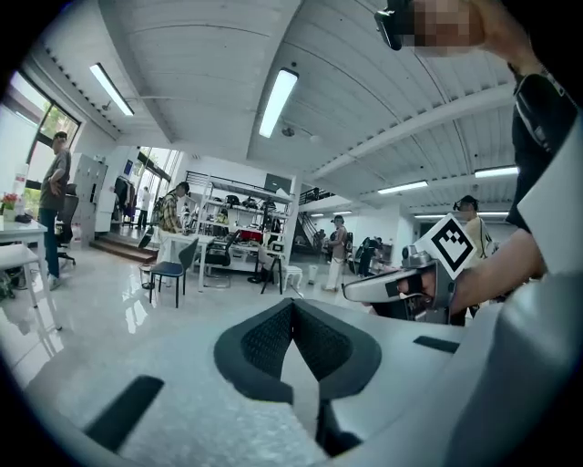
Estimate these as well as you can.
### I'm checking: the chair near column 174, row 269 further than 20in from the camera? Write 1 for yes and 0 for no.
1

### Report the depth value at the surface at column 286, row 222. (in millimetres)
About 3538mm.

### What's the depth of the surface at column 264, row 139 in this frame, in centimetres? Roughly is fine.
Close to 255cm.

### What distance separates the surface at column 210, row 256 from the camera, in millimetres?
It's 2211mm away.

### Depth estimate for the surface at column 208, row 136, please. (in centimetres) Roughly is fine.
The surface at column 208, row 136 sits about 246cm away.

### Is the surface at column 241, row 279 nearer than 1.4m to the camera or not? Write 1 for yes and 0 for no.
0

